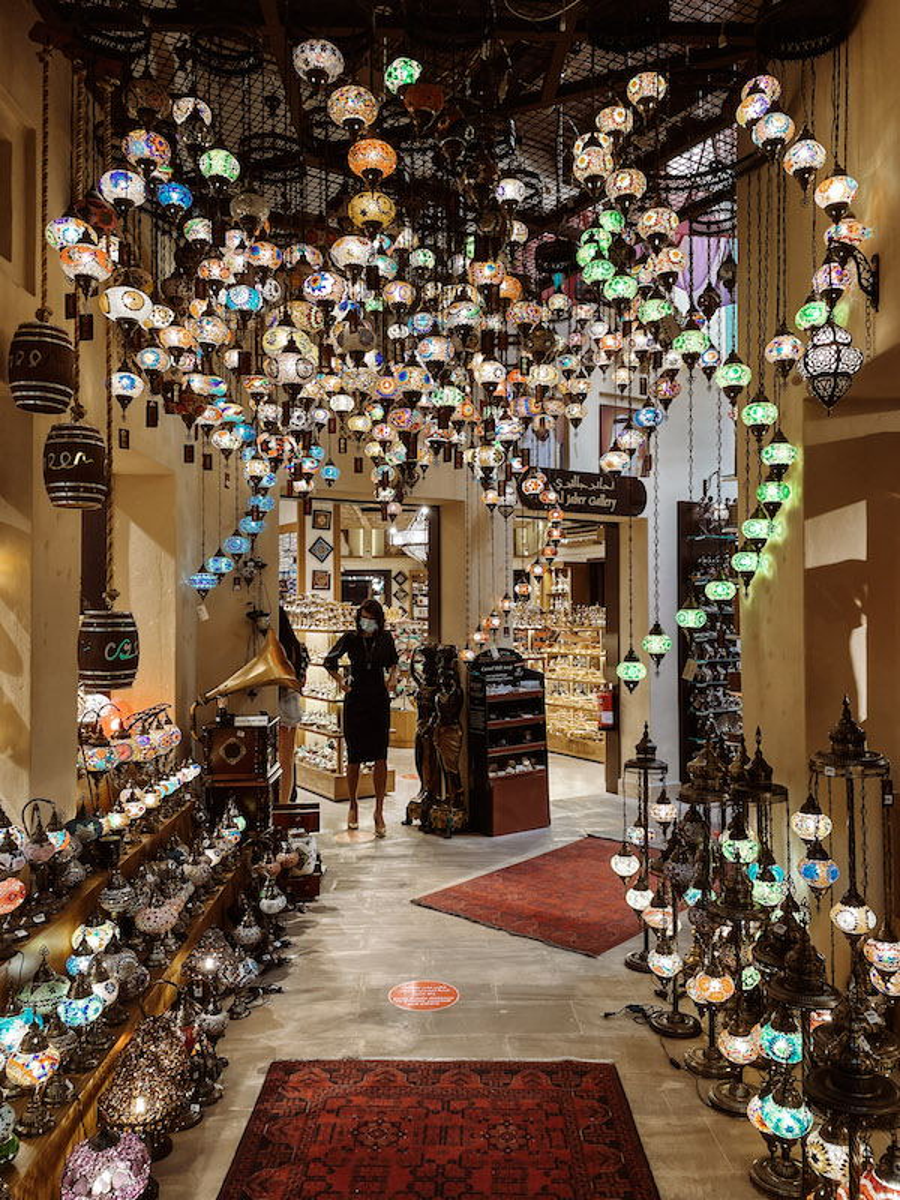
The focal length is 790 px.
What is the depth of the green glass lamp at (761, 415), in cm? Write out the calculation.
Opposite edges: (747, 403), (770, 427)
Physical span ≈ 16.3 cm
Apparent span = sqrt((770 - 747)^2 + (427 - 403)^2) = 33 px
Depth = focal length * physical span / apparent span = 790 * 16.3 / 33 = 390.2 cm
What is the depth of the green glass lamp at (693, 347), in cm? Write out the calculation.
Opposite edges: (690, 316), (690, 371)
Physical span ≈ 26.3 cm
Apparent span = 371 - 316 = 55 px
Depth = focal length * physical span / apparent span = 790 * 26.3 / 55 = 377.8 cm
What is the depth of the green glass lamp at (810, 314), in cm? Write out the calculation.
Opposite edges: (822, 299), (800, 331)
Physical span ≈ 15.0 cm
Apparent span = sqrt((822 - 800)^2 + (331 - 299)^2) = 39 px
Depth = focal length * physical span / apparent span = 790 * 15.0 / 39 = 303.8 cm
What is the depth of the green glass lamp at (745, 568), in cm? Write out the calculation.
Opposite edges: (746, 545), (746, 591)
Physical span ≈ 25.5 cm
Apparent span = 591 - 545 = 46 px
Depth = focal length * physical span / apparent span = 790 * 25.5 / 46 = 437.9 cm
